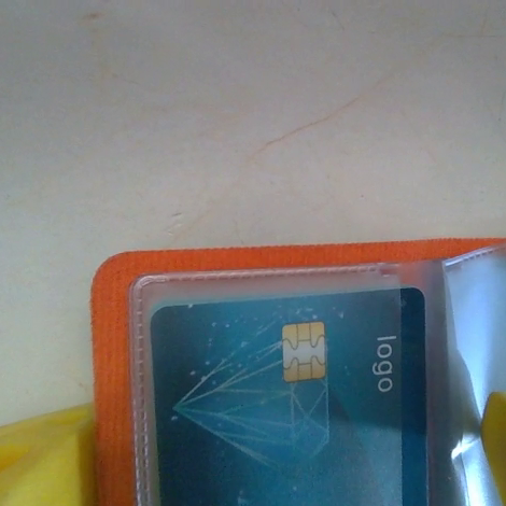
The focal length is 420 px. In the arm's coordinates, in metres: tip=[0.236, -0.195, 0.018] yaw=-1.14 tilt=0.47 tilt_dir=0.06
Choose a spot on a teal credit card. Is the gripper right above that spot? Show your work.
Teal credit card: pixel (291, 401)
Spot straight below the gripper: (306, 415)
Error right in the picture ≈ -0.007 m
Error up in the picture ≈ 0.010 m
Picture right, in the arm's axes = (cos(yaw), sin(yaw)) = (cos(-1.14), sin(-1.14)) = (0.418, -0.909)
Picture up, in the arm's axes = (-sin(yaw), cos(yaw)) = (0.909, 0.418)
Move = error right × picture right + error up × picture up = -0.007 × (0.418, -0.909) + 0.010 × (0.909, 0.418) = (0.006, 0.011) m
New position = tip + move = (0.236, -0.195) + (0.006, 0.011) = (0.242, -0.184) m
Distance to move = √(0.006² + 0.011²) = 0.013 m
Lined up (within 0.02 m)? 0.013 < 0.02, so yes
